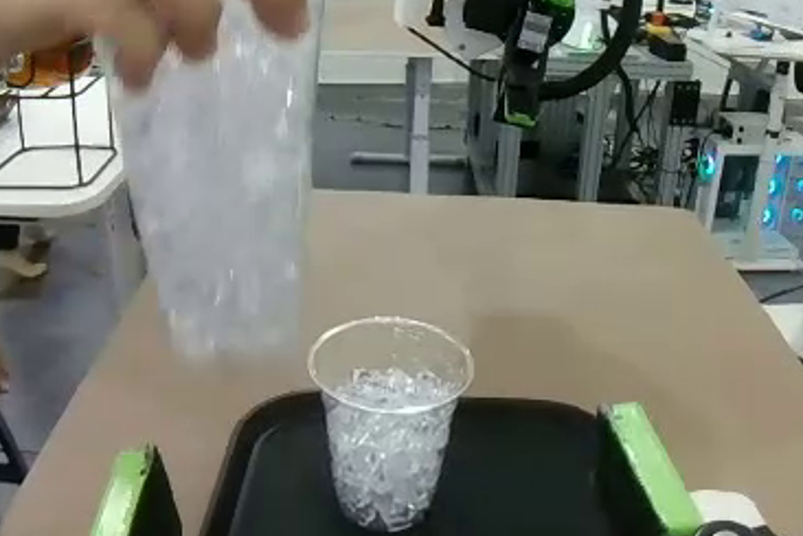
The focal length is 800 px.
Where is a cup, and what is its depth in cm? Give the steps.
Location: (391, 376)
Opposite edges: (343, 510), (407, 319)
Size in pixels = √((407 − 343)² + (510 − 319)²) = 201 px
Actual size ≈ 12.2 cm
Distance from the camera = focal length × actual size / size in pixels = 800 × 12.2 / 201 = 48.6 cm
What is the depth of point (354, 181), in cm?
308.6
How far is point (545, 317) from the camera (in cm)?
68.2
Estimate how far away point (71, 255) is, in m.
2.418
